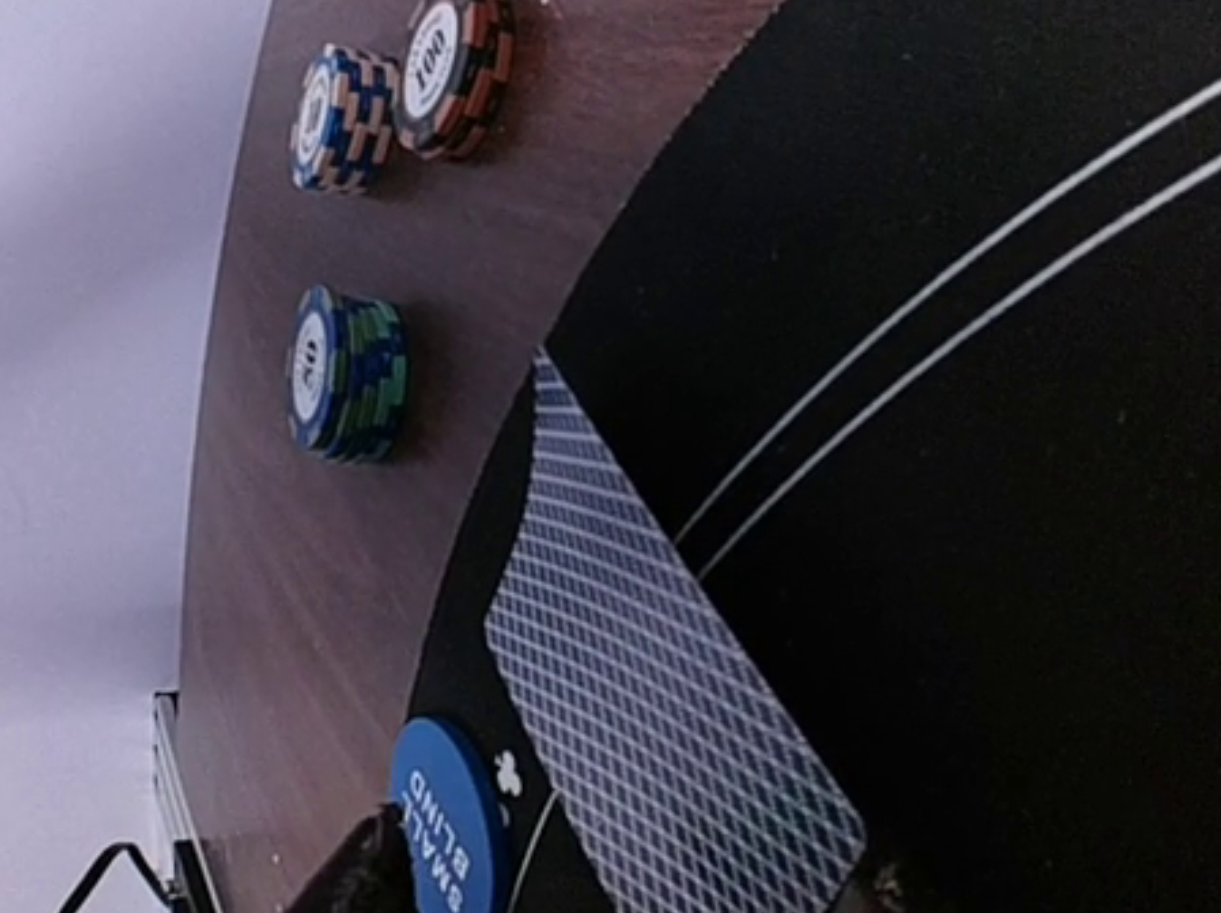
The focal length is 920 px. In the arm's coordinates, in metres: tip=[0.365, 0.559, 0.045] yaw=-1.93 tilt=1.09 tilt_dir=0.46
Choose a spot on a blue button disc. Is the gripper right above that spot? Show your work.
Blue button disc: pixel (458, 838)
Where the gripper would land: (720, 836)
Gap right in the picture ≈ -0.079 m
Gap up in the picture ≈ -0.018 m
Picture right, in the arm's axes = (cos(yaw), sin(yaw)) = (cos(-1.93), sin(-1.93)) = (-0.352, -0.936)
Picture up, in the arm's axes = (-sin(yaw), cos(yaw)) = (0.936, -0.352)
Move = gap right * picture right + gap up * picture up = -0.079 * (-0.352, -0.936) + (-0.018) * (0.936, -0.352) = (0.011, 0.080) m
Target = tip + move = (0.365, 0.559) + (0.011, 0.080) = (0.376, 0.639) m
Distance to move = sqrt(0.011^2 + 0.080^2) = 0.081 m
Lined up (within 0.02 m)? 0.081 >= 0.02, so no
